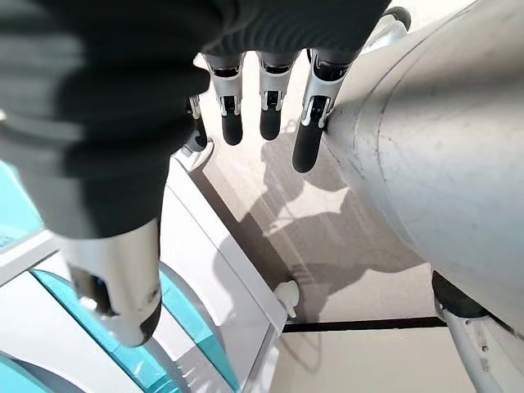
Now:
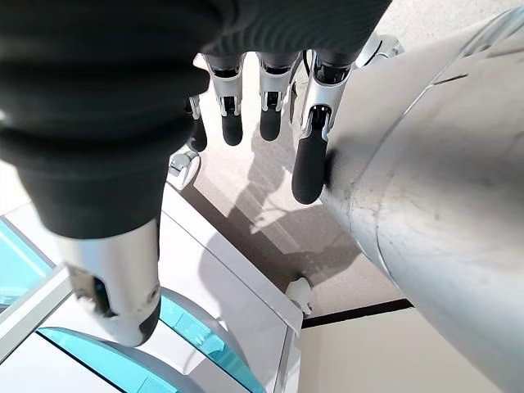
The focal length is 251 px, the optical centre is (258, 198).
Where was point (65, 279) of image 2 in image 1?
hidden
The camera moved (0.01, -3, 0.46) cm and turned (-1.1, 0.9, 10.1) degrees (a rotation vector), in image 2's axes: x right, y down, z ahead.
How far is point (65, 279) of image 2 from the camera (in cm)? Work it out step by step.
In image 1: hidden, so can't triangulate
Estimated depth ≈ 42.1 cm
